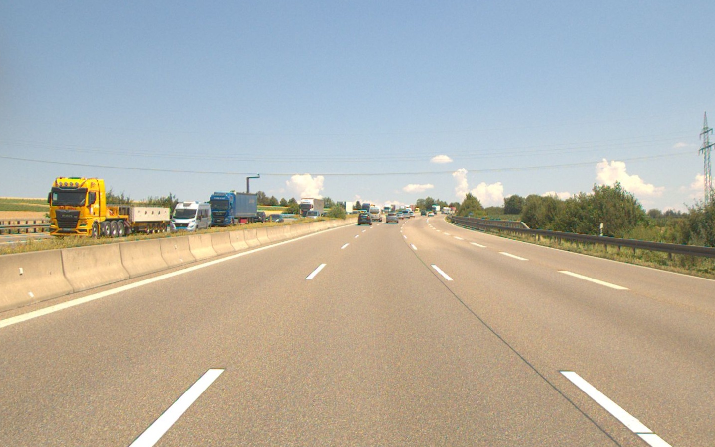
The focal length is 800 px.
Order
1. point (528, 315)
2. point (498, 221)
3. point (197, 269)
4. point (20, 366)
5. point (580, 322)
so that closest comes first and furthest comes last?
point (20, 366)
point (580, 322)
point (528, 315)
point (197, 269)
point (498, 221)

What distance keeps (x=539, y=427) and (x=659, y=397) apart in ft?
5.44

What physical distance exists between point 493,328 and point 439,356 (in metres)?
2.53

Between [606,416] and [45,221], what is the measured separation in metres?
62.2

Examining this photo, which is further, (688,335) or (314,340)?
(688,335)

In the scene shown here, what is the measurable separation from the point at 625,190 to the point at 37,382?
157ft

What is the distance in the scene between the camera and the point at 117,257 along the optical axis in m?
18.7

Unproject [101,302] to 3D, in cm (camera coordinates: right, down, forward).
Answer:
(-448, 131, 1422)

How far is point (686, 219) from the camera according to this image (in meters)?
33.6

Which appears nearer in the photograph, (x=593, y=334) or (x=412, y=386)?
(x=412, y=386)

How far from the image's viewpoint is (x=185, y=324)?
37.8 ft

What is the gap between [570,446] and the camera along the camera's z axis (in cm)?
548

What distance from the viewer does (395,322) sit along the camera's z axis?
11.9m

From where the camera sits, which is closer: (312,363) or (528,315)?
(312,363)

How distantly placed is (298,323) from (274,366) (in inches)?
135

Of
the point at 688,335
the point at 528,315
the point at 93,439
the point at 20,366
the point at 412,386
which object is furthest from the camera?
the point at 528,315

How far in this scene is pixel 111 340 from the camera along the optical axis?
33.1 feet

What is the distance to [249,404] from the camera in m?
6.68

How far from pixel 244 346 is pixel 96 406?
320 cm

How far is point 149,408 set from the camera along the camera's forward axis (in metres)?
6.56

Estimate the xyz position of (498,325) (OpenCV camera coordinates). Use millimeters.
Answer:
(2073, 1423, 11682)

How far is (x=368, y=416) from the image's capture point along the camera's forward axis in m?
6.32

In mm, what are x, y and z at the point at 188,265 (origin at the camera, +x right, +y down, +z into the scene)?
(-5120, 1221, 24559)
